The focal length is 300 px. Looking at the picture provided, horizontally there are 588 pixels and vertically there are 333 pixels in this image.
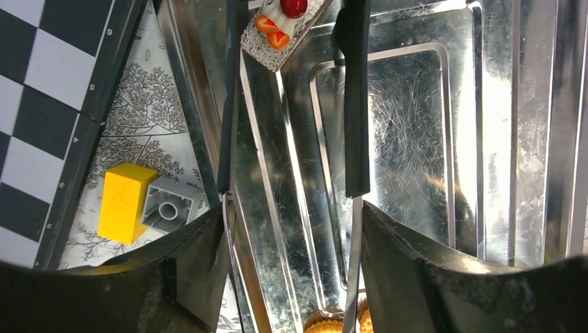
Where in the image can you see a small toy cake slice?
[277, 23]

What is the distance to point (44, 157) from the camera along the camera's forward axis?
0.197 m

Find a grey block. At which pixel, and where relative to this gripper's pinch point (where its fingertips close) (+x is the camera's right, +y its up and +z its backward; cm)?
(166, 208), offset (-9.0, -0.8, -5.8)

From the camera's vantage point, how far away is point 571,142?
20.0cm

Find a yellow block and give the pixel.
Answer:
[125,201]

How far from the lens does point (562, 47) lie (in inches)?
7.26

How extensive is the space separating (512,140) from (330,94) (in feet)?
0.421

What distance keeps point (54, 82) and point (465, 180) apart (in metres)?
0.278

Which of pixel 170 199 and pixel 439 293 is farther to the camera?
pixel 170 199

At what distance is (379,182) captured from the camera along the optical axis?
8.43 inches

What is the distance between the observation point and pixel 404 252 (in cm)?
8.3

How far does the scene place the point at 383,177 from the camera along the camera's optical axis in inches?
8.38

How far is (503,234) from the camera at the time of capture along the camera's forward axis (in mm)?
222

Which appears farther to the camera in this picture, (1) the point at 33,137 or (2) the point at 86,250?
(2) the point at 86,250

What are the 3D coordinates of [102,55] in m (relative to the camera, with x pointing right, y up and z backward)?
(-0.117, 0.069, -0.178)

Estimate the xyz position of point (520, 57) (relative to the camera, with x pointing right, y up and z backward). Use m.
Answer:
(0.142, 0.071, -0.188)

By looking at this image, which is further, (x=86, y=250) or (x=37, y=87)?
(x=86, y=250)

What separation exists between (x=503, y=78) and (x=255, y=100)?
16.2 cm

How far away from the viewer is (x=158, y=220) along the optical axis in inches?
8.20

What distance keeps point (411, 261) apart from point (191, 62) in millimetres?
179
